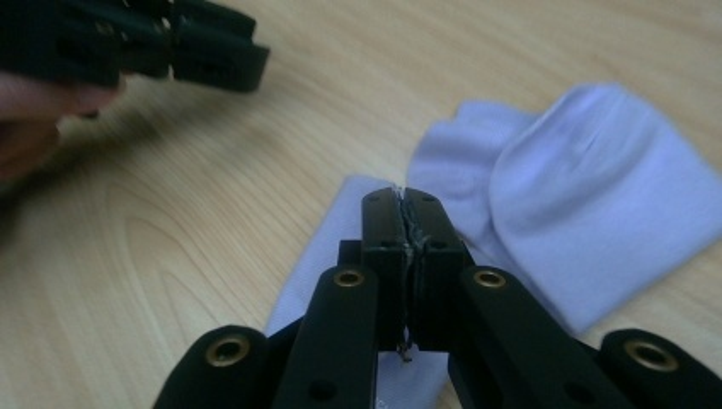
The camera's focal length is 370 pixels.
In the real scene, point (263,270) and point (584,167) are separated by 13.3 cm, point to point.
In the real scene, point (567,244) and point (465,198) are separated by 4.1 cm, point to point.
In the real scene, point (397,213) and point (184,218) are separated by 12.5 cm, point to point.
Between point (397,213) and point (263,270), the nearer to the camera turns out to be point (397,213).
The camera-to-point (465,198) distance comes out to 15.5 cm.
